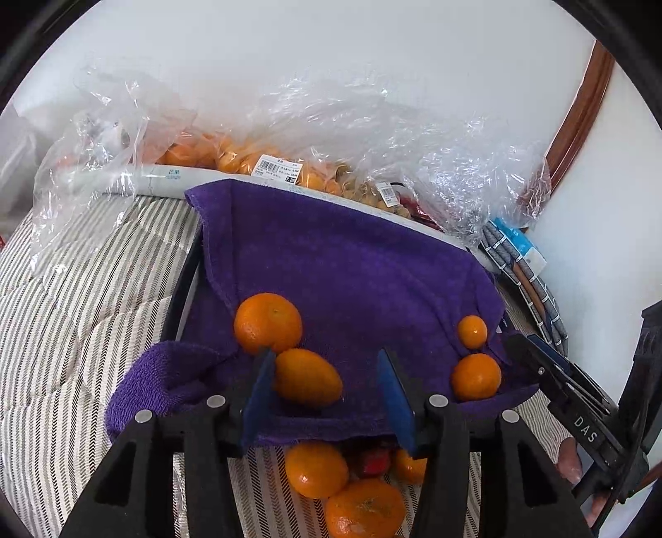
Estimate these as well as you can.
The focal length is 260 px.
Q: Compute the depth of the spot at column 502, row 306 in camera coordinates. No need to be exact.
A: about 26 centimeters
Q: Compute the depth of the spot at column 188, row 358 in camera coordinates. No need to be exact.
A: about 11 centimeters
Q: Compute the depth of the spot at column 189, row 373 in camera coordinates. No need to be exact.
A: about 10 centimeters
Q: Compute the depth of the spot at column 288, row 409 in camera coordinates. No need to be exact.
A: about 13 centimeters
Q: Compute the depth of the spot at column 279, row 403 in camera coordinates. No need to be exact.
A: about 13 centimeters
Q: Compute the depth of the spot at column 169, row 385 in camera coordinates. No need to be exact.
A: about 9 centimeters
